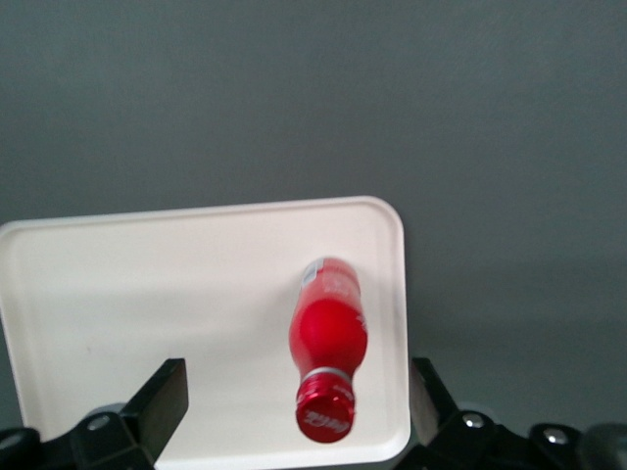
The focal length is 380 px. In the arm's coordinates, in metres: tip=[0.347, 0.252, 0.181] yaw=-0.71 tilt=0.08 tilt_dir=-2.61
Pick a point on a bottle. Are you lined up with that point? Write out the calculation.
Bottle: pixel (327, 328)
Spot straight below the gripper: (312, 253)
Error right in the picture: about 0.013 m
Error up in the picture: about -0.011 m
Picture right, in the arm's axes = (cos(yaw), sin(yaw)) = (cos(-0.71), sin(-0.71)) = (0.758, -0.652)
Picture up, in the arm's axes = (-sin(yaw), cos(yaw)) = (0.652, 0.758)
Move = error right * picture right + error up * picture up = 0.013 * (0.758, -0.652) + (-0.011) * (0.652, 0.758) = (0.003, -0.017) m
New position = tip + move = (0.347, 0.252) + (0.003, -0.017) = (0.350, 0.235) m
Distance to move = sqrt(0.003^2 + (-0.017)^2) = 0.017 m
Lined up (within 0.02 m)? 0.017 < 0.02, so yes
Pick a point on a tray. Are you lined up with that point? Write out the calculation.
Tray: pixel (108, 296)
Spot straight below the gripper: (312, 253)
Error right in the picture: about -0.192 m
Error up in the picture: about -0.039 m
Picture right, in the arm's axes = (cos(yaw), sin(yaw)) = (cos(-0.71), sin(-0.71)) = (0.758, -0.652)
Picture up, in the arm's axes = (-sin(yaw), cos(yaw)) = (0.652, 0.758)
Move = error right * picture right + error up * picture up = -0.192 * (0.758, -0.652) + (-0.039) * (0.652, 0.758) = (-0.171, 0.096) m
New position = tip + move = (0.347, 0.252) + (-0.171, 0.096) = (0.176, 0.348) m
Distance to move = sqrt((-0.171)^2 + 0.096^2) = 0.196 m
Lined up (within 0.02 m)? 0.196 >= 0.02, so no
